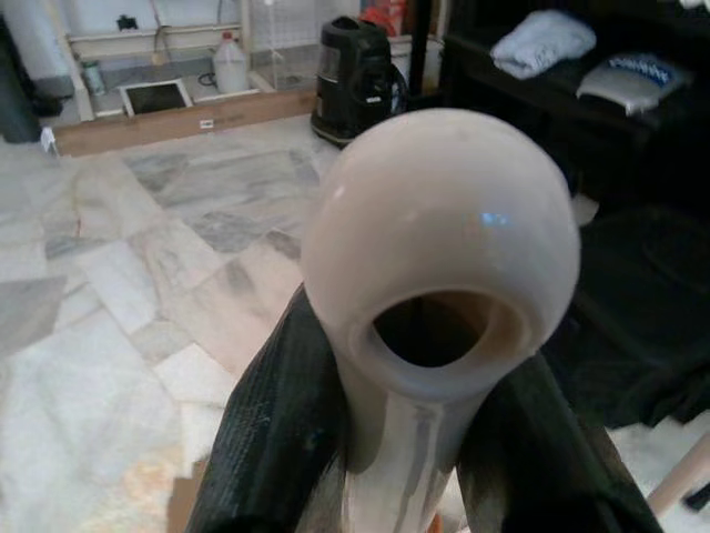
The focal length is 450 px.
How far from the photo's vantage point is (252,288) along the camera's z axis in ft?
3.86

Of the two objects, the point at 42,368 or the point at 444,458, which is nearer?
the point at 444,458

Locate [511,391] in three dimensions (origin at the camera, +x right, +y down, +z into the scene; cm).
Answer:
(2.2, 1.8, 6.6)

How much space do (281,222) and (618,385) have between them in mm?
972

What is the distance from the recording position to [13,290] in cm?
113.0

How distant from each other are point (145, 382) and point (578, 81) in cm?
122.7

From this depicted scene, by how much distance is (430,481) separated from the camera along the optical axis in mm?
78

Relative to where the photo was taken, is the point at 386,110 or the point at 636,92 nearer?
the point at 636,92

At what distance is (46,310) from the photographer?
42.81 inches

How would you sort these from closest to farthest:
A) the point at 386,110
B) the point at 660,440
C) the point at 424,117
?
1. the point at 424,117
2. the point at 660,440
3. the point at 386,110

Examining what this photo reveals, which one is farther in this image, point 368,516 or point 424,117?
point 368,516

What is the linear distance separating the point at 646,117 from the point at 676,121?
63 millimetres

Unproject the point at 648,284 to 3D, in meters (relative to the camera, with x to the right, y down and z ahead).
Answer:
(0.588, 0.038, 0.918)

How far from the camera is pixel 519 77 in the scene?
47.78 inches

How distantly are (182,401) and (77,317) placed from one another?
1.240ft

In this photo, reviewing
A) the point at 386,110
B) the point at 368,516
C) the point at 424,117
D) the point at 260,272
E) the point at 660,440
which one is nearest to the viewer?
the point at 424,117

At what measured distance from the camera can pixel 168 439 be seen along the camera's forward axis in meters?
0.87

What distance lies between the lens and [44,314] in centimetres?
107.6

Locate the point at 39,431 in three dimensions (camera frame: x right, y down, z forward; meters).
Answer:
(-0.622, 0.320, 0.873)

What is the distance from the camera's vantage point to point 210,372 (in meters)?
0.98

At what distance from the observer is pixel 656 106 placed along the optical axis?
101.6cm

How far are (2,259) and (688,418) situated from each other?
171.2cm
